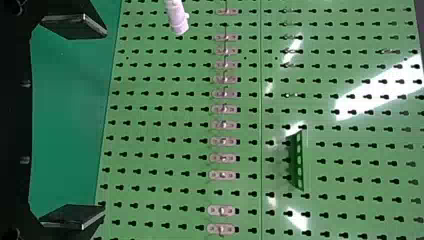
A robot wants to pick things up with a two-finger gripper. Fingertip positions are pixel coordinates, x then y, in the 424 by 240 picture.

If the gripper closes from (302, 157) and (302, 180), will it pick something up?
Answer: No

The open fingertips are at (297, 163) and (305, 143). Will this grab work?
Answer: No

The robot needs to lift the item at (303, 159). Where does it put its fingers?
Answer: [[291, 152], [312, 153]]

